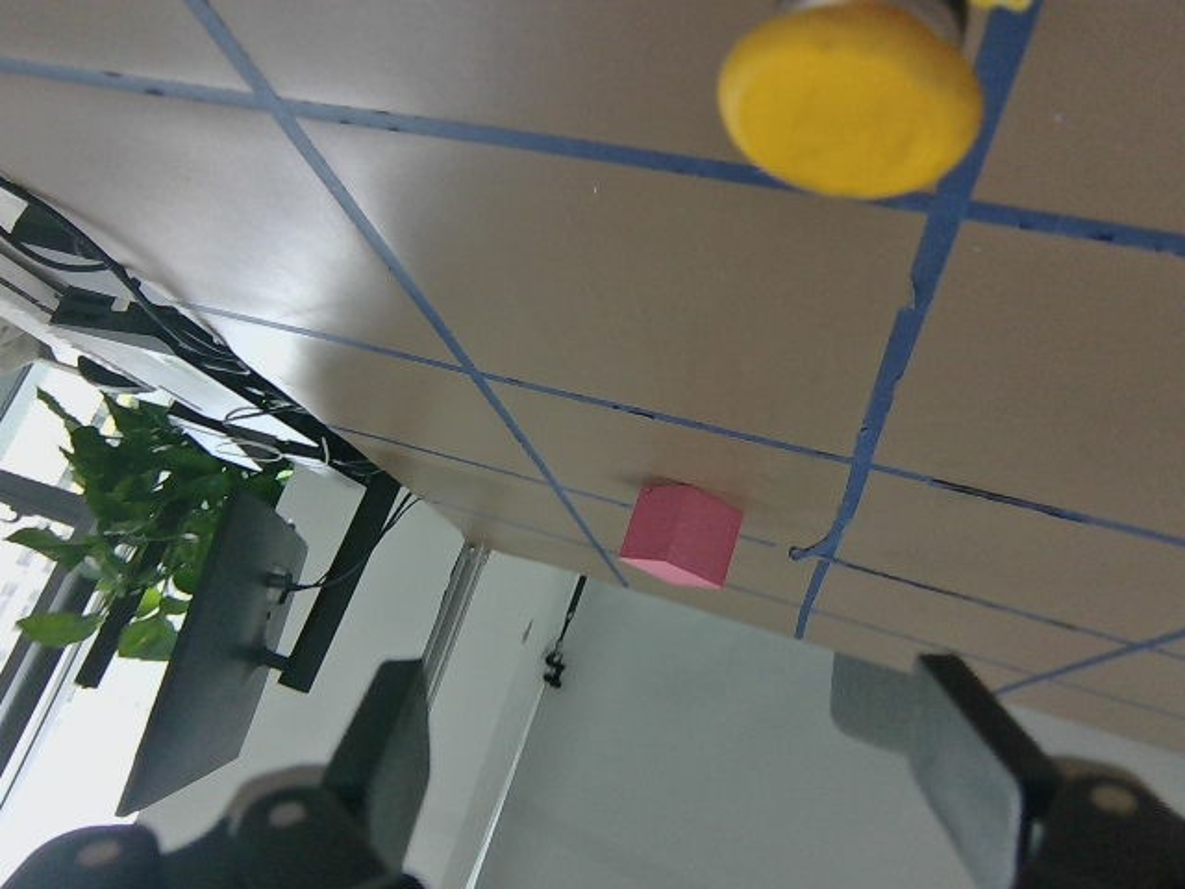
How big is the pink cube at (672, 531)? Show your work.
Real size ≈ 7.6 cm
Opposite edges: (632, 519), (733, 551)
Size in pixels = √((733 − 632)² + (551 − 519)²) = 106 px
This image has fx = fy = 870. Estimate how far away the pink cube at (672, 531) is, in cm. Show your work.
Depth = focal length × real size / size in pixels = 870 × 7.6 / 106 = 62.4 cm
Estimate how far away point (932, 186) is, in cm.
24.8
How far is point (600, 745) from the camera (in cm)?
236.2
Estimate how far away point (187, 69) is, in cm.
31.0
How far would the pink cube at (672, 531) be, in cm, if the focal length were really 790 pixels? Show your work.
Depth = focal length × real size / size in pixels = 790 × 7.6 / 106 = 56.6 cm
